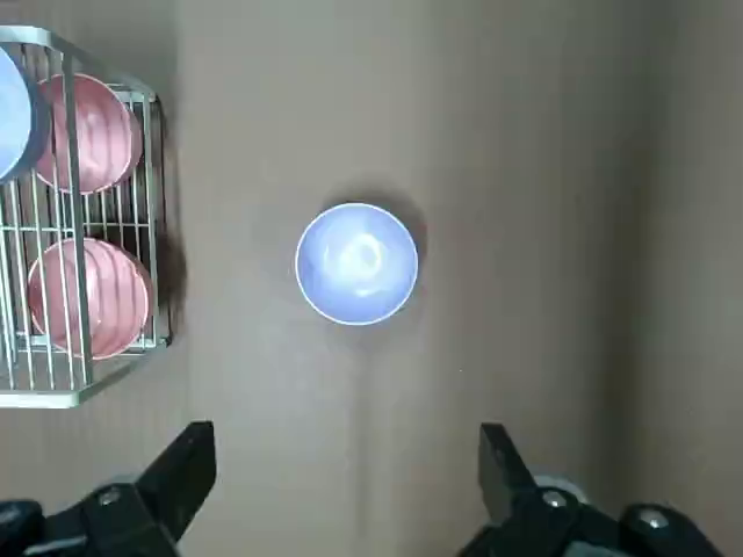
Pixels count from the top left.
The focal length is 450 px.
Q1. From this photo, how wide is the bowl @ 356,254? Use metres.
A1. The bowl @ 356,254: about 0.138m.

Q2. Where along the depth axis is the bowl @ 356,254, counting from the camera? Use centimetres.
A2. Close to 53.5cm.

